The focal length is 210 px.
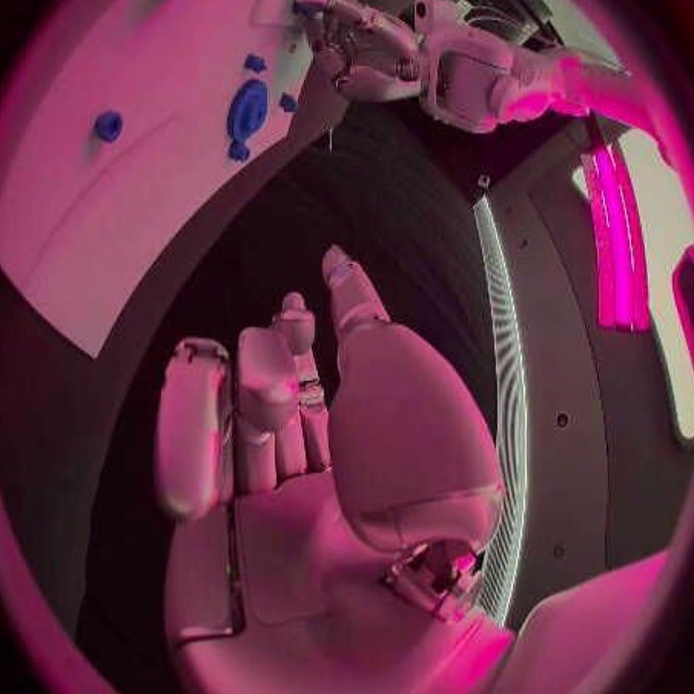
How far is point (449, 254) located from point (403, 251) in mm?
594

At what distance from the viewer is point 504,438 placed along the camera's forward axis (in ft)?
3.968

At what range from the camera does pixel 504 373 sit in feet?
4.519

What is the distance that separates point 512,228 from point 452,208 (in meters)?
0.745

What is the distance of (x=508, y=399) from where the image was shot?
4.246 feet

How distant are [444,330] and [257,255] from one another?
1056mm

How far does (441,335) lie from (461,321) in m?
0.306

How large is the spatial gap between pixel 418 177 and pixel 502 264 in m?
1.108

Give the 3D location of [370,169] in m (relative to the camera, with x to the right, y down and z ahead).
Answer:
(0.167, -0.957, 1.196)

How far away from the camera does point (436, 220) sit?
150.6cm

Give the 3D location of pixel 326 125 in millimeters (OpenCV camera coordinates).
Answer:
(-56, -527, 476)

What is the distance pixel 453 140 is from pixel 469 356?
236.0 cm

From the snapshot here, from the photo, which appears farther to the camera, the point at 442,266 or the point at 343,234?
the point at 442,266

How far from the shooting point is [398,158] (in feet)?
4.812

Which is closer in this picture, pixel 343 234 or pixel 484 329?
pixel 343 234

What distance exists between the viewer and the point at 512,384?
131.4cm

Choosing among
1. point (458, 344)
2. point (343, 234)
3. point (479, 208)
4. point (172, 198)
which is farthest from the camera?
point (479, 208)

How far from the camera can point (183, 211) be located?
6.34 inches

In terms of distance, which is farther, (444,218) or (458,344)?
(444,218)

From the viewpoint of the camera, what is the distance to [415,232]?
4.135 feet

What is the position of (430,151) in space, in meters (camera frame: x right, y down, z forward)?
(1.084, -1.999, 2.068)

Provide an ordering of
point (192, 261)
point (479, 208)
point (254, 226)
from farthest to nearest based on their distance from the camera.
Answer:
point (479, 208) > point (254, 226) > point (192, 261)

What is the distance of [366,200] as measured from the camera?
1.076 m
